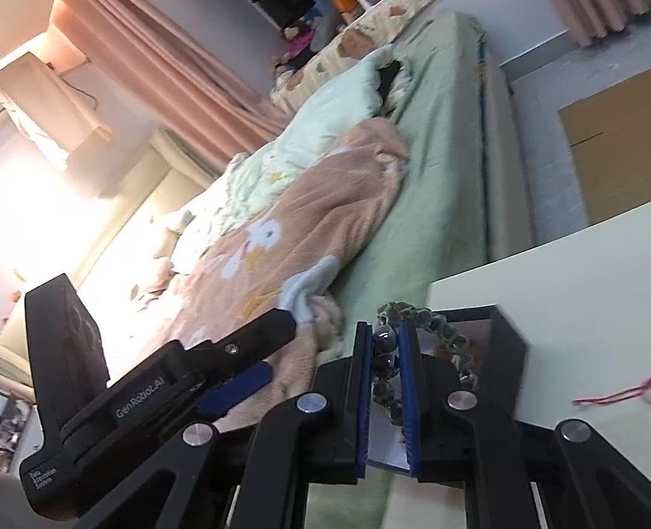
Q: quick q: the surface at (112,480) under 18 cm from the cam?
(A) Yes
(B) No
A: A
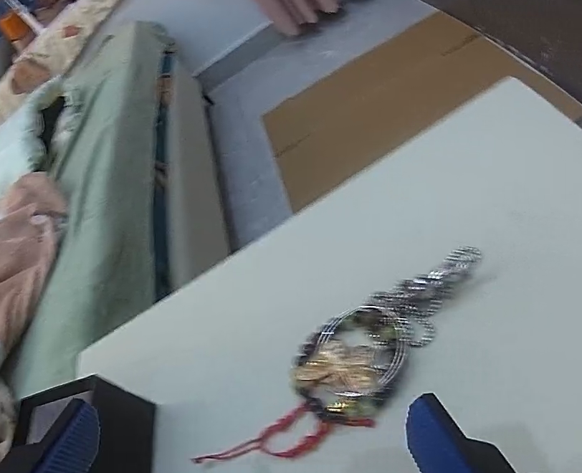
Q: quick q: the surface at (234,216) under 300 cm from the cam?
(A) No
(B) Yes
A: B
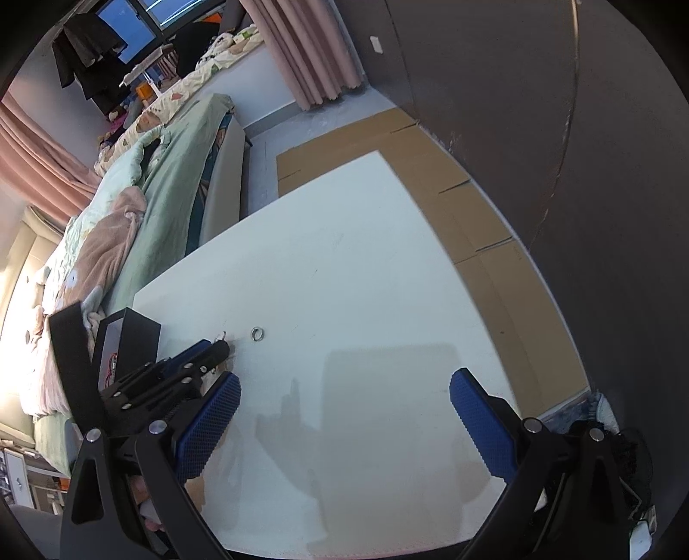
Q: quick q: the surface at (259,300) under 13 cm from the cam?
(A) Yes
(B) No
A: B
